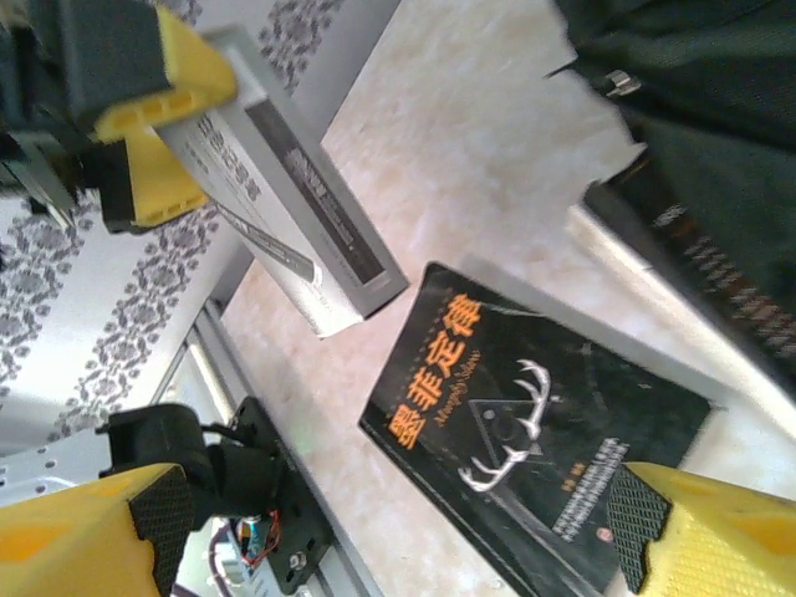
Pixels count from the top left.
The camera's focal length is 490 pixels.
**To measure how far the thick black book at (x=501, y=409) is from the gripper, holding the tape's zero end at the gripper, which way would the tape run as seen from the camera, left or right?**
right

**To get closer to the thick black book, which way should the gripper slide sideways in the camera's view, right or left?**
right

